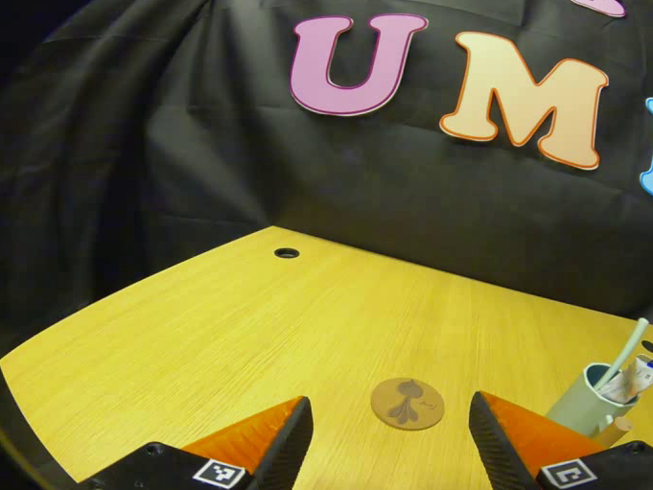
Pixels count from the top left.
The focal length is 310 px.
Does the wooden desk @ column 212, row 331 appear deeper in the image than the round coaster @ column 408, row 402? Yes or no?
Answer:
yes
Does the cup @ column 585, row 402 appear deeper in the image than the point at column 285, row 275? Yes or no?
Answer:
no
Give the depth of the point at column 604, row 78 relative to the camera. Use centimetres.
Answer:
34 cm from the camera.
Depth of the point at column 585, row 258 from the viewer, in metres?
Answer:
Looks like 0.46 m.
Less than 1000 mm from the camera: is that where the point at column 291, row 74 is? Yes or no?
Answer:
yes
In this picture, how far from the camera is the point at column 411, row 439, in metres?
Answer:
It's 0.23 m away.
